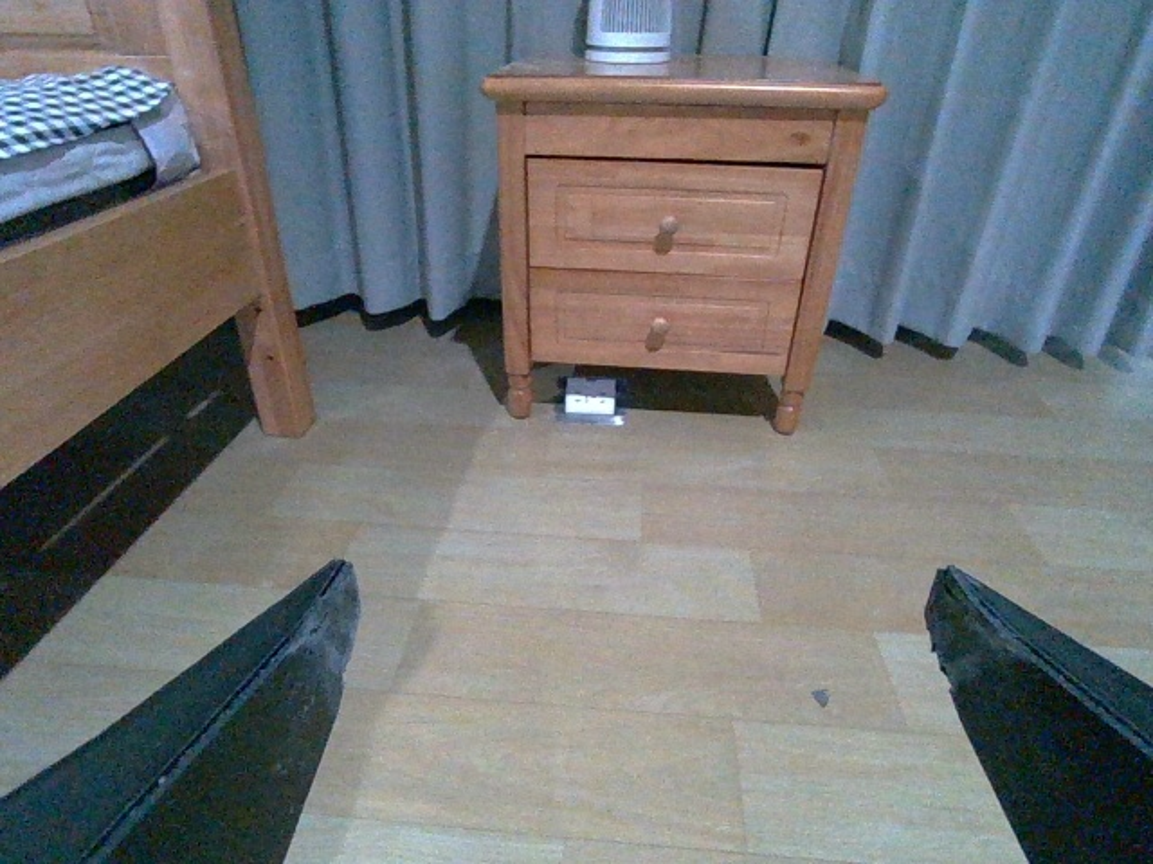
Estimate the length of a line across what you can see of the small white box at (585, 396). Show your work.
Actual size ≈ 7.6 cm
Opposite edges: (566, 396), (615, 396)
Apparent size = 615 - 566 = 49 px
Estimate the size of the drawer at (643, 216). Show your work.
Actual size ≈ 36.1 cm
Opposite edges: (528, 212), (810, 224)
Apparent size = √((810 - 528)² + (224 - 212)²) = 282 px
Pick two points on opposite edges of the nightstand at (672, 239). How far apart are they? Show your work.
Actual size ≈ 43.3 cm
Opposite edges: (502, 229), (838, 249)
Apparent size = √((838 - 502)² + (249 - 229)²) = 337 px
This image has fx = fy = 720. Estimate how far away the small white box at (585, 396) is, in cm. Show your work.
Depth = focal length × actual size / apparent size = 720 × 7.6 / 49 = 111.7 cm
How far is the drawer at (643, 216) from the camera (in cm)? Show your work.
Depth = focal length × actual size / apparent size = 720 × 36.1 / 282 = 92.2 cm
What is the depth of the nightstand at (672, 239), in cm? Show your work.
Depth = focal length × actual size / apparent size = 720 × 43.3 / 337 = 92.5 cm
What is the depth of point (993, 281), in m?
1.28
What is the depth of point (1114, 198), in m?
1.15
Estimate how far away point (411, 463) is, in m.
1.03
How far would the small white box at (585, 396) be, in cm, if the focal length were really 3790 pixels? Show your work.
Depth = focal length × actual size / apparent size = 3790 × 7.6 / 49 = 587.8 cm
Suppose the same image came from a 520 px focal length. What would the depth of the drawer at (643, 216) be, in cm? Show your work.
Depth = focal length × actual size / apparent size = 520 × 36.1 / 282 = 66.6 cm
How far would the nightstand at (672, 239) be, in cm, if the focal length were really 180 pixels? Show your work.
Depth = focal length × actual size / apparent size = 180 × 43.3 / 337 = 23.1 cm
